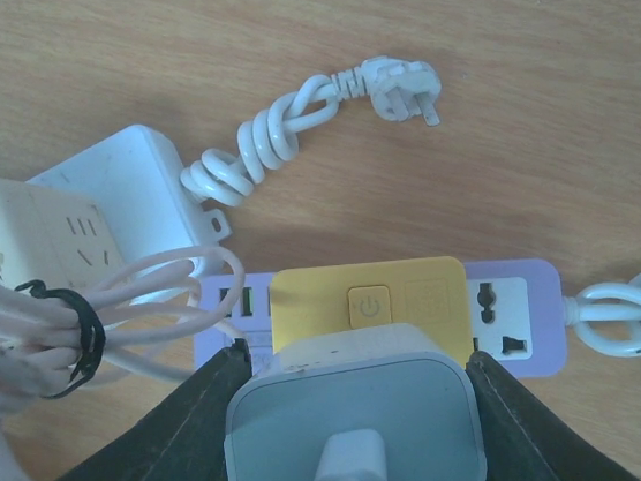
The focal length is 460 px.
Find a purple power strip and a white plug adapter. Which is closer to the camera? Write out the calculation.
Purple power strip: pixel (511, 316), depth ≈ 18.7 cm
White plug adapter: pixel (355, 431), depth ≈ 7.9 cm
Depths: 7.9 < 18.7
Closer: white plug adapter
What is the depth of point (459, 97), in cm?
22.9
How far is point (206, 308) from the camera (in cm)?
19.6
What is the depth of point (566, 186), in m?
0.22
